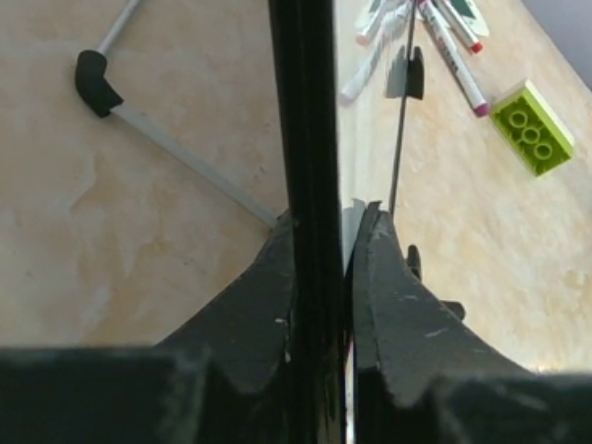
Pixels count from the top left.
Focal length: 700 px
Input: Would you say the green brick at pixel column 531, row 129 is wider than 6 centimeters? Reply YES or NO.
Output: NO.
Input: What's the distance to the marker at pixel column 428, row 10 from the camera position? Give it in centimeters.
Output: About 54.7 centimeters.
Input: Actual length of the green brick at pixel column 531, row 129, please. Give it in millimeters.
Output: About 69 millimeters.
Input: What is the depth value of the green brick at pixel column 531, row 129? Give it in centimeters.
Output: About 53.9 centimeters.
